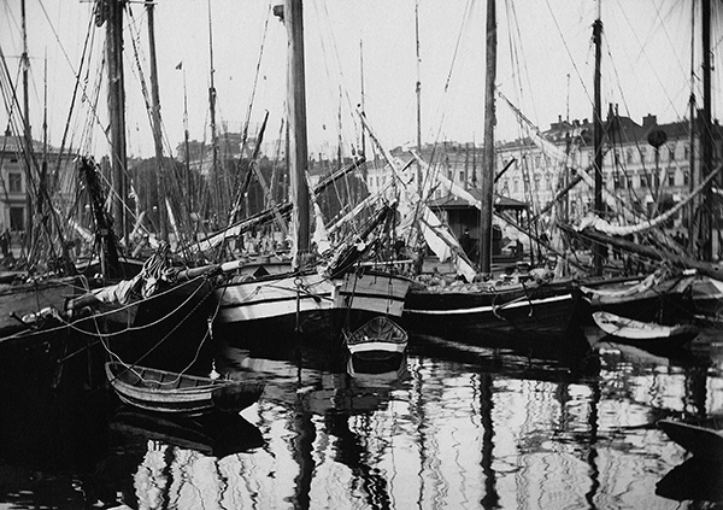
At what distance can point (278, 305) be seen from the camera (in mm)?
26125

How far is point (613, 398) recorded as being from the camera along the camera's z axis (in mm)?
18922

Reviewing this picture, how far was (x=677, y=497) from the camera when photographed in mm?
12023

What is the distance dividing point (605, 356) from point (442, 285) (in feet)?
23.5

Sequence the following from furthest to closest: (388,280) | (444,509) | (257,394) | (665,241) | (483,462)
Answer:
1. (388,280)
2. (665,241)
3. (257,394)
4. (483,462)
5. (444,509)

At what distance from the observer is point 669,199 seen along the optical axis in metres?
24.2

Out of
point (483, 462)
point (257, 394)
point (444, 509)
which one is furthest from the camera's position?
point (257, 394)

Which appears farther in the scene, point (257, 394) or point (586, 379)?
point (586, 379)

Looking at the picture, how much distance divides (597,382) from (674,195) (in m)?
7.73

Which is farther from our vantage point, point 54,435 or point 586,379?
point 586,379

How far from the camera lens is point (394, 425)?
53.6ft

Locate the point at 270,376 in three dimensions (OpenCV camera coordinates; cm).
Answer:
(-247, 331, 2172)

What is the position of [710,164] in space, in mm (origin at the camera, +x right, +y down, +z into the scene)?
(7299, -1891, 16719)

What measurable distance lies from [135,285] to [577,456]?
1022cm

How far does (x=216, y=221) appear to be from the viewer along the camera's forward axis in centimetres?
4478

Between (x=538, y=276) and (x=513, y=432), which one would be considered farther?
(x=538, y=276)

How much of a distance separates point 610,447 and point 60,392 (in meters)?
12.1

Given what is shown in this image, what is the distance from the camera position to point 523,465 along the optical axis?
13.5 meters

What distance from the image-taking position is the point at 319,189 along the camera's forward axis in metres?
31.4

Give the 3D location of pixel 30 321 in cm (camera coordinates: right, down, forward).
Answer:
(-690, 138, 1667)

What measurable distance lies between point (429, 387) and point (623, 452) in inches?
261

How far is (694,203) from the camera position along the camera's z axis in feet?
54.2

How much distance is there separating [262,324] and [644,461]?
1524cm
